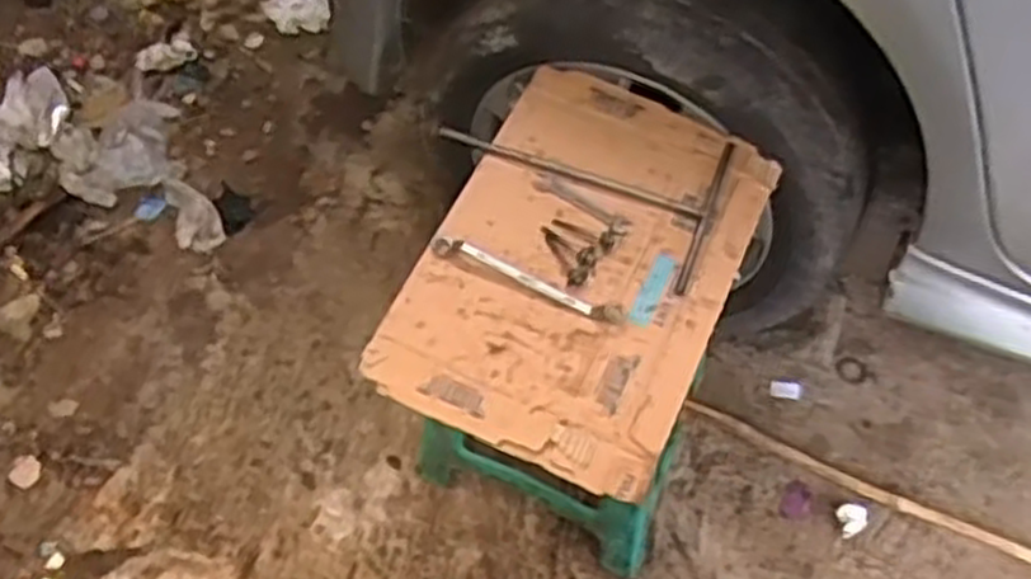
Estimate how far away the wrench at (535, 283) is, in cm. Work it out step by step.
Opposite edges: (433, 240), (624, 318)
Real size across the line of sight ≈ 20.2 cm
Size in the image = √((624 - 433)² + (318 - 240)²) = 206 px
Focal length ≈ 1010 px
Distance = focal length × real size / size in the image = 1010 × 20.2 / 206 = 99.0 cm
